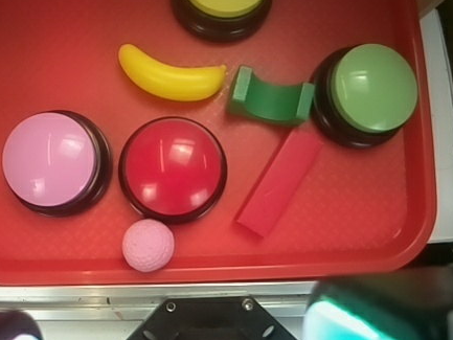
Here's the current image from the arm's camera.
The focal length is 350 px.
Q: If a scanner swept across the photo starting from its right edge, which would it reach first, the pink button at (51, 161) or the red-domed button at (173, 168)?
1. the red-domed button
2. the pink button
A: 1.
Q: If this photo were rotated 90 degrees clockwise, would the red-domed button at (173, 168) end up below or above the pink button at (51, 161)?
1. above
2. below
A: 2.
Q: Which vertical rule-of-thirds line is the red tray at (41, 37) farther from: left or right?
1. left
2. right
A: 2.
